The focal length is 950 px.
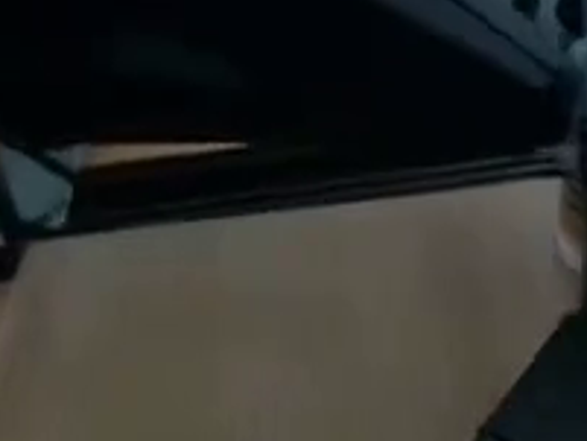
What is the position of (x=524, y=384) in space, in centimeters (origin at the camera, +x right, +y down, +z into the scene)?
(2.1, 1.5, 8.3)

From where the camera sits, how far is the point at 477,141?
0.126 metres

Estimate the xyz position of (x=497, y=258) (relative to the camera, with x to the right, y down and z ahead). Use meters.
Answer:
(0.050, 0.009, 0.227)

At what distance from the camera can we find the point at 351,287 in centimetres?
22.5

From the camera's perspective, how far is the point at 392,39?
12.5 cm

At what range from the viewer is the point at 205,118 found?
0.478 ft

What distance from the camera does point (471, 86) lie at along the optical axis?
12.2 cm

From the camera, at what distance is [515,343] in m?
0.200

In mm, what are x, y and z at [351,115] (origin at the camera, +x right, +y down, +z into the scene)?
(8, -15, 133)

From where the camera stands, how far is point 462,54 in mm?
121

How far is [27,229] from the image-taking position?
20.09 inches

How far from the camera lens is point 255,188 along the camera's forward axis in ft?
1.771
